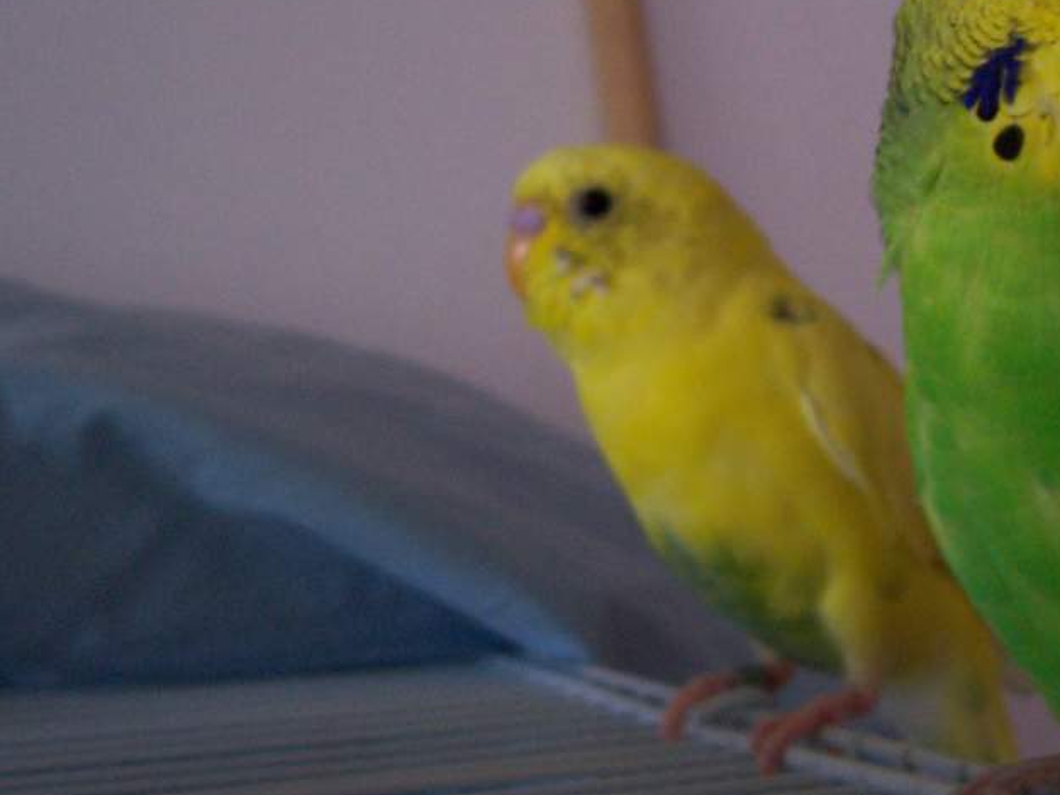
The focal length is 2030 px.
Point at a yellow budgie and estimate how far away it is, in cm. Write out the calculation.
Pixel: (752, 448)
Opposite edges: (558, 151), (960, 756)
Apparent size = sqrt((960 - 558)^2 + (756 - 151)^2) = 726 px
Physical size ≈ 11.5 cm
Distance from the camera = focal length * physical size / apparent size = 2030 * 11.5 / 726 = 32.2 cm
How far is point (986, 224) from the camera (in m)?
0.232
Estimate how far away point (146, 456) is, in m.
0.330
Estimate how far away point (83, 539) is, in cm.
32.7
